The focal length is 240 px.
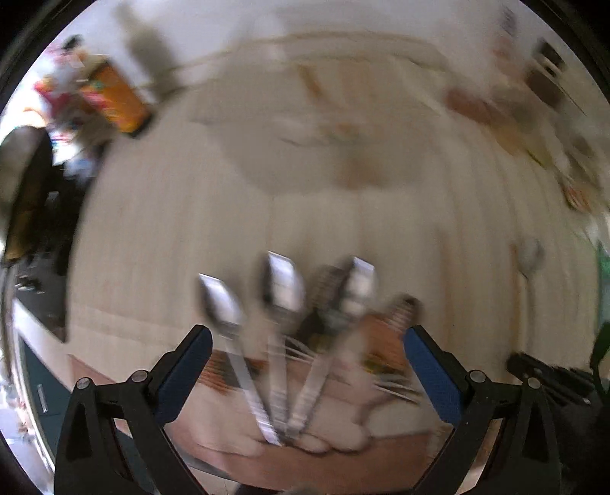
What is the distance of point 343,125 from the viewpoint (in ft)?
0.723

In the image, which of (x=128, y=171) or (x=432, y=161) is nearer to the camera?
(x=432, y=161)

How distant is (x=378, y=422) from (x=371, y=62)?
439 millimetres

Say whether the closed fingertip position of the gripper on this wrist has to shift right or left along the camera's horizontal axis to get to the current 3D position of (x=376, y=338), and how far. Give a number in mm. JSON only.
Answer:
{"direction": "right", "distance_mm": 55}

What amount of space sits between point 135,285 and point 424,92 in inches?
16.94

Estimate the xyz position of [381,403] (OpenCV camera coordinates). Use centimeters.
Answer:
(6.1, 11.9, 15.8)

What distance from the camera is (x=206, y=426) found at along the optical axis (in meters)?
0.167

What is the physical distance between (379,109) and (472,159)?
121 mm

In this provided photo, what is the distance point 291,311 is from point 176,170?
217 mm

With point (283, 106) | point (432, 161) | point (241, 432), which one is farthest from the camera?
point (283, 106)

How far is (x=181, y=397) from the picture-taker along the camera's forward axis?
0.068 meters

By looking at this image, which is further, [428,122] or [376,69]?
[376,69]

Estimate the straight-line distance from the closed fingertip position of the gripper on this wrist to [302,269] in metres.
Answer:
0.066

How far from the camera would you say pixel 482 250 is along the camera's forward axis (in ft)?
0.574

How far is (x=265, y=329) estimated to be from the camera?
7.23 inches

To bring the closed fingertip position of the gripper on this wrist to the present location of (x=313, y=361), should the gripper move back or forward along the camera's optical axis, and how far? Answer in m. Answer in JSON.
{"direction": "forward", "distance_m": 0.043}

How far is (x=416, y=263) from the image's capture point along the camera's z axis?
0.181 meters

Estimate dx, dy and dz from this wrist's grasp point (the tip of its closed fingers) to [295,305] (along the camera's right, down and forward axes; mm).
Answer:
(-9, 3, 55)

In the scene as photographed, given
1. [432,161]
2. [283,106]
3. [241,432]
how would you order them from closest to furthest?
1. [241,432]
2. [432,161]
3. [283,106]

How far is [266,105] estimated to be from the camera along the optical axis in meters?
0.243

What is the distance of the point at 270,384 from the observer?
17.2 centimetres

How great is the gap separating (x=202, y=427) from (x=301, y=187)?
0.255m

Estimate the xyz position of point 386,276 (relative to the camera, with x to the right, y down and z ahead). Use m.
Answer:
(0.064, 0.014, 0.182)

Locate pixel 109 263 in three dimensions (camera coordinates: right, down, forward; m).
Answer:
(-0.256, 0.006, 0.223)

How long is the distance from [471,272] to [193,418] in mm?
297

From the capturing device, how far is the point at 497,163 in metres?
0.191

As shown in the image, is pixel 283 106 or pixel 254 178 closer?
pixel 254 178
